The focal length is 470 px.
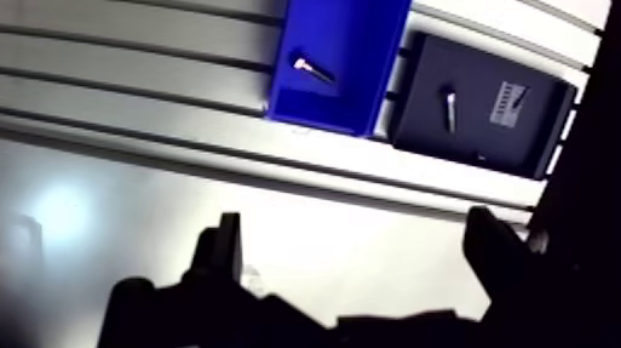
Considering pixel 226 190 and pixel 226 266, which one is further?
pixel 226 190

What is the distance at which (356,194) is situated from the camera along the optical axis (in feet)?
1.79

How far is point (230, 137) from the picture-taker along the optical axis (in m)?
0.50

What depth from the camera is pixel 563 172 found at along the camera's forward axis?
5.500 feet

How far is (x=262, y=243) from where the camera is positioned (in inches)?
21.54

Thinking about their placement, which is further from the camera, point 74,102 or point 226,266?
point 74,102

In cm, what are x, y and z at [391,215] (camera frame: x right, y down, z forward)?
(9.7, 4.9, 54.7)

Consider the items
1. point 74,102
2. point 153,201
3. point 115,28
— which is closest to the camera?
point 115,28

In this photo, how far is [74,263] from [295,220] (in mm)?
297

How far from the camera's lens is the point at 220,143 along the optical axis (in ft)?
1.65

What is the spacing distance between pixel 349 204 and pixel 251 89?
17.2 cm

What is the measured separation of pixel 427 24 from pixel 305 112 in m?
0.16

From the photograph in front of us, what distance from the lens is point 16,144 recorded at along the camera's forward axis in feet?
1.52

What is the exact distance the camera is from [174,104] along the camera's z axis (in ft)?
1.56

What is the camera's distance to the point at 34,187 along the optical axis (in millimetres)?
492

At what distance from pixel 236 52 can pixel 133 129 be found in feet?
0.47

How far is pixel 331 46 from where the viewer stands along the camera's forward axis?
463 millimetres

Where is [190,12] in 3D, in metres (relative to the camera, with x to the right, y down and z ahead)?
(-0.118, -0.162, 0.435)

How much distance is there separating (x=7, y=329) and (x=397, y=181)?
2.066 ft

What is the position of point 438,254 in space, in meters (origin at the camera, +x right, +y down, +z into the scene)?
(0.167, 0.103, 0.581)

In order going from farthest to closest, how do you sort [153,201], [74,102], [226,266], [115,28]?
[153,201] > [74,102] > [115,28] > [226,266]

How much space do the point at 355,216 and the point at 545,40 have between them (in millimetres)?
309
